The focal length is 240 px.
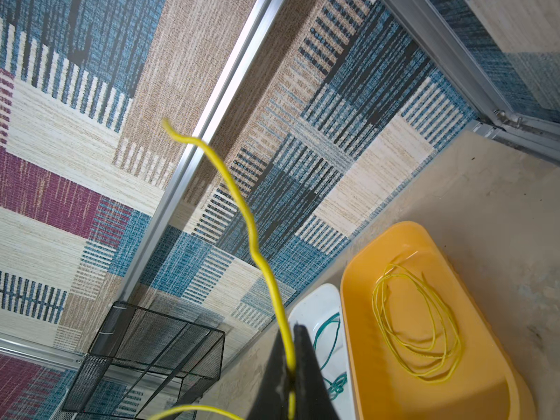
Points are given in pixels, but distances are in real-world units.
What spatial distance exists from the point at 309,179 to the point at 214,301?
445mm

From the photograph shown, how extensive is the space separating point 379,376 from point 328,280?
9.43 inches

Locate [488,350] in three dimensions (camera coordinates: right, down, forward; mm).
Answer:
(222, 140, 242)

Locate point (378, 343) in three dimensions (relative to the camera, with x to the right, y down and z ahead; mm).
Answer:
(146, 185, 344)

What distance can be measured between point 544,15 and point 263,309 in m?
0.735

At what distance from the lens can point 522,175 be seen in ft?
0.959

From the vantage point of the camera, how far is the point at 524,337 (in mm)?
224

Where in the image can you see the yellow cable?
[269, 281]

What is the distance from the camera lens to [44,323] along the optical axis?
2.393 ft

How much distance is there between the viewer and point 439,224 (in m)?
0.364

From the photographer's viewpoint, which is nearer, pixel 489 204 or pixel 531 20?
pixel 531 20

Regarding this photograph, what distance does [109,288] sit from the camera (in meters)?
0.662

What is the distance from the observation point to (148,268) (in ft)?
2.079

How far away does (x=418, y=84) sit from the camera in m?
0.402

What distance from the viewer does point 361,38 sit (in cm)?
37.4

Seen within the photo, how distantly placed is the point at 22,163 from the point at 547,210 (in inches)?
32.58

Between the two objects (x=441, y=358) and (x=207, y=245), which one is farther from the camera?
(x=207, y=245)
